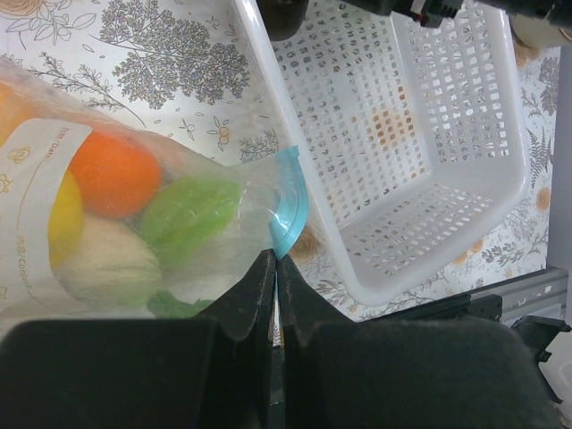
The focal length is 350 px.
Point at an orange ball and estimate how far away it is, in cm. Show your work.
Location: (116, 172)
Edge pixels: (95, 213), (131, 143)
Size in the image = √((131 − 95)² + (213 − 143)²) = 79 px
True size ≈ 5.9 cm
Distance = focal length × true size / size in the image = 350 × 5.9 / 79 = 26.1 cm
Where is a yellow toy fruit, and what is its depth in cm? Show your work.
Location: (66, 216)
Edge pixels: (66, 172), (66, 257)
Size in the image = 257 − 172 = 85 px
True size ≈ 6.2 cm
Distance = focal length × true size / size in the image = 350 × 6.2 / 85 = 25.5 cm
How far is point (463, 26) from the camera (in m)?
0.356
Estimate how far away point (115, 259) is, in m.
0.266
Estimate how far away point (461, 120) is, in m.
0.407
